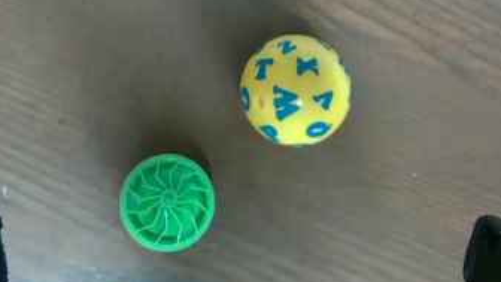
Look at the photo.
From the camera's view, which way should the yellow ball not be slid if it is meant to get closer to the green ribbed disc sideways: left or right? Right.
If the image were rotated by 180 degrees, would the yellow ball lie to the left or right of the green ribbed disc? Left.
